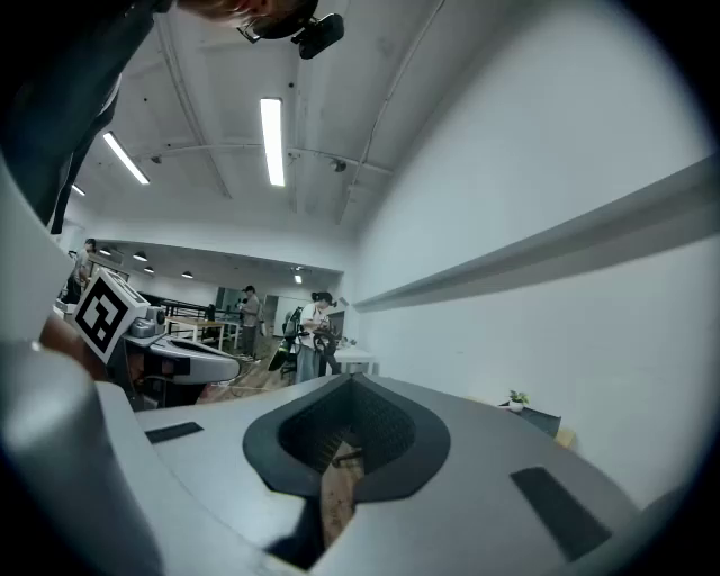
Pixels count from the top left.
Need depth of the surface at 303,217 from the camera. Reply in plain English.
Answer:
Looking through the camera, the surface at 303,217 is about 3.11 metres away.
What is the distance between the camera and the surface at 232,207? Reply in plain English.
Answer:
Along the camera's viewing axis, the surface at 232,207 is 2.64 metres out.
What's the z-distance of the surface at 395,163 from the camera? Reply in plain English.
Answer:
Looking through the camera, the surface at 395,163 is about 1.90 metres away.
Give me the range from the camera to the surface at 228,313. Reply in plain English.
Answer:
The surface at 228,313 has a depth from the camera of 3.99 metres.
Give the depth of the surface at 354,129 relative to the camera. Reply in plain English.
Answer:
The distance between the camera and the surface at 354,129 comes out to 1.50 metres.
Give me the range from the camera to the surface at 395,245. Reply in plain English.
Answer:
The distance between the camera and the surface at 395,245 comes out to 1.72 metres.
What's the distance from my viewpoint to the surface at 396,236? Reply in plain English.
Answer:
The distance between the lens and the surface at 396,236 is 1.72 metres.
